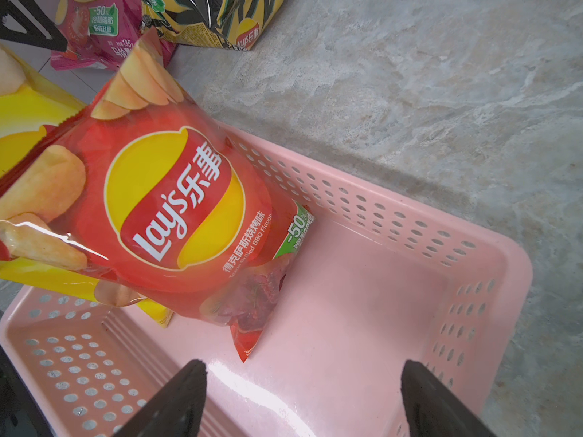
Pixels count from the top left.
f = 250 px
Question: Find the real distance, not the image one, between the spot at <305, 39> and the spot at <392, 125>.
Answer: 196 mm

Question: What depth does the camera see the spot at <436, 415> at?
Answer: 67 mm

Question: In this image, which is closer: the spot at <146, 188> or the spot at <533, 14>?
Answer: The spot at <146, 188>

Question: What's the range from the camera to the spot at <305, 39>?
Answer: 366 mm

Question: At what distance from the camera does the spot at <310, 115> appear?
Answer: 315 mm

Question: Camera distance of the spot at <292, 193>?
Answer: 256 mm

